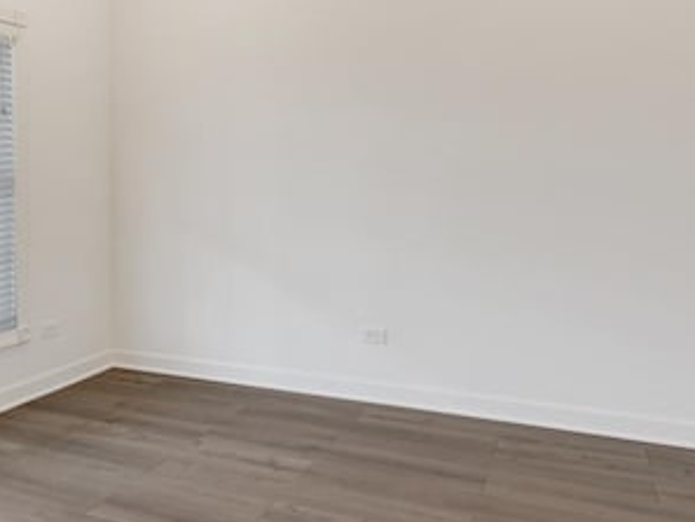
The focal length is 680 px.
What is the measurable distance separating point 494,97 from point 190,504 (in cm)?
252

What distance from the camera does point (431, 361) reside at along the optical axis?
3952 millimetres

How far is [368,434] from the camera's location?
3.57 m

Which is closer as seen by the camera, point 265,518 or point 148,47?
point 265,518

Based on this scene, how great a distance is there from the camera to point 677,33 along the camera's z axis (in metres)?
3.46

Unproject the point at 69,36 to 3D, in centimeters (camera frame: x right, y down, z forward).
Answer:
(-176, -142, 396)

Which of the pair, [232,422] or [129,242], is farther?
[129,242]

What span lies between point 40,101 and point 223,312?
1728 millimetres

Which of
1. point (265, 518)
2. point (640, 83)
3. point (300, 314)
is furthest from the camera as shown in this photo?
point (300, 314)

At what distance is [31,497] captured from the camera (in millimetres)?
2624

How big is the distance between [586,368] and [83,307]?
2.95m

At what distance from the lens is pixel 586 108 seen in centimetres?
361

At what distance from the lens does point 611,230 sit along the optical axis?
11.9 ft

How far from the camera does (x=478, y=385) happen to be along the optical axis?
12.8 feet

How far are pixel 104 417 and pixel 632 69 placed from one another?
10.6ft

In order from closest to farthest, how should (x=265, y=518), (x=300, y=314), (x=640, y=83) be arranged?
(x=265, y=518)
(x=640, y=83)
(x=300, y=314)

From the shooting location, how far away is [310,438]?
137 inches

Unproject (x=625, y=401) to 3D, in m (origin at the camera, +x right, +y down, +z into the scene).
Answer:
(1.31, 0.67, 3.68)

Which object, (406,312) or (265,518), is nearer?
(265,518)

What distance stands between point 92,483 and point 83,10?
9.71 feet

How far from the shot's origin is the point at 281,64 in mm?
4052

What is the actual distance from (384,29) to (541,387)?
210 centimetres

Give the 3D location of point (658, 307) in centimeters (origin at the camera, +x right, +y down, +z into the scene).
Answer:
(143, 21, 359)
